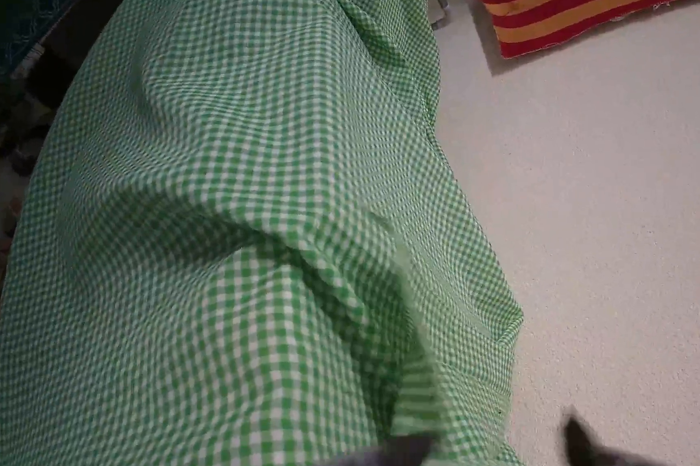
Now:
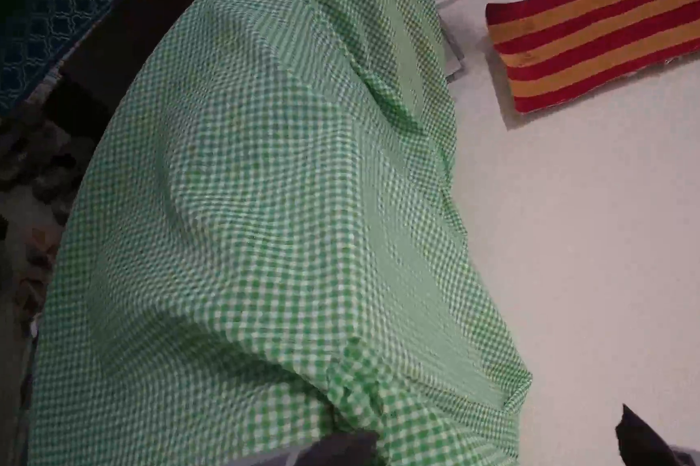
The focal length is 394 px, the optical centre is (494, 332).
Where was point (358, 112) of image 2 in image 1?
[339, 29]
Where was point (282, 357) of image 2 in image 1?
[251, 215]
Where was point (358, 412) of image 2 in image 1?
[335, 276]
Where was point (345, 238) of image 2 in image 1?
[322, 111]
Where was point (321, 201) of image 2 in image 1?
[298, 81]
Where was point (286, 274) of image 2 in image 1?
[259, 143]
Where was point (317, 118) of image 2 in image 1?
[297, 13]
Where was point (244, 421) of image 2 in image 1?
[206, 291]
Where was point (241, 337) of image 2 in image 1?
[205, 197]
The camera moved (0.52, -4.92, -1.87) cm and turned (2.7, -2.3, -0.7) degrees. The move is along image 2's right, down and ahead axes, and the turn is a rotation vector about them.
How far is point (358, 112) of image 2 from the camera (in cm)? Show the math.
Match in image 1: (339, 29)
Lens distortion: too large to triangulate
Estimated depth ~ 33.7 cm
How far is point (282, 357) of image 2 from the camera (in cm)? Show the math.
Match in image 1: (251, 215)
Lens distortion: too large to triangulate
Estimated depth ~ 16.3 cm
